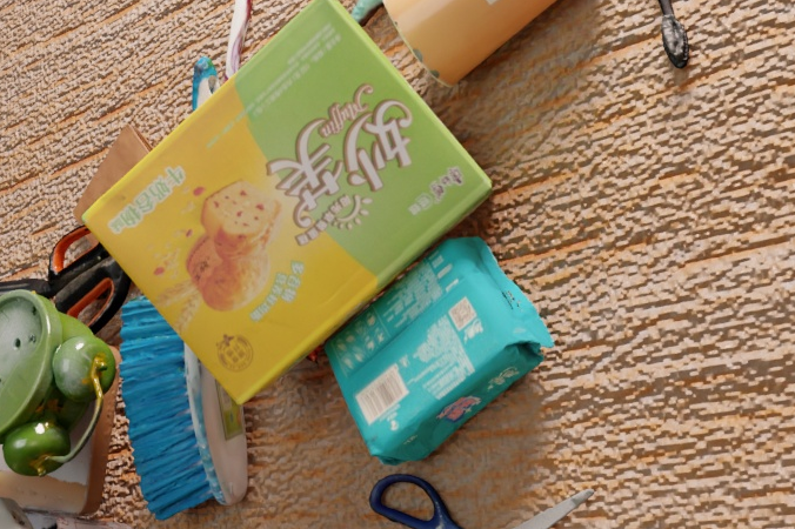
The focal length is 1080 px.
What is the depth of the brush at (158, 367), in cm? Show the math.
Edge pixels: (199, 58), (234, 504)
Real size parallel to the image plane ~ 31.4 cm
Size in pixels = sqrt((234 - 199)**2 + (504 - 58)**2) = 447 px
Distance from the camera = focal length * real size / size in pixels = 1080 * 31.4 / 447 = 75.9 cm
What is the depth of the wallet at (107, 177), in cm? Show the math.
Edge pixels: (147, 140), (75, 213)
Real size parallel to the image plane ~ 8.8 cm
Size in pixels = sqrt((147 - 75)**2 + (213 - 140)**2) = 103 px
Distance from the camera = focal length * real size / size in pixels = 1080 * 8.8 / 103 = 92.3 cm
